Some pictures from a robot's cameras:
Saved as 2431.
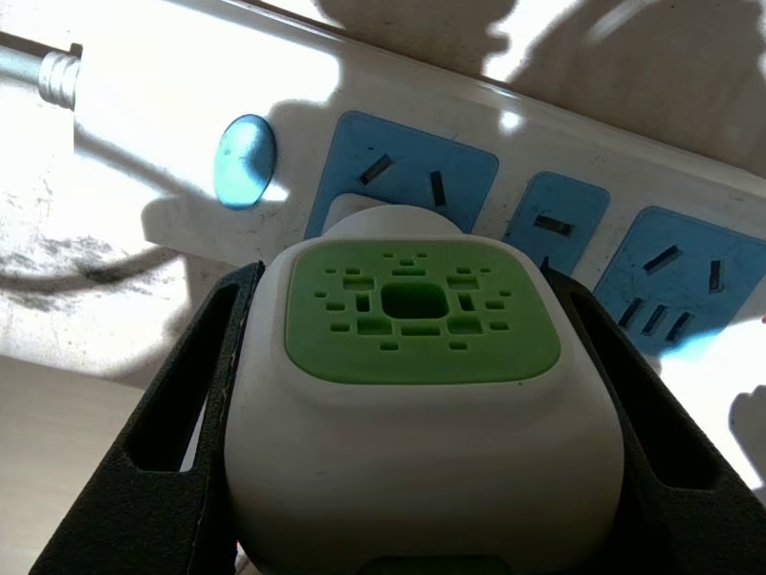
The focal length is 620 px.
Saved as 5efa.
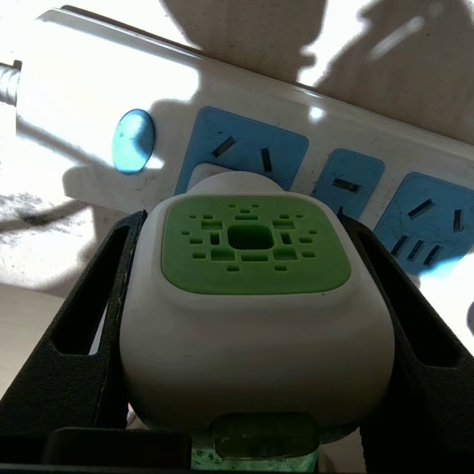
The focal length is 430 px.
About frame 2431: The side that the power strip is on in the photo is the right.
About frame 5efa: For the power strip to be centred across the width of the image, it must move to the left.
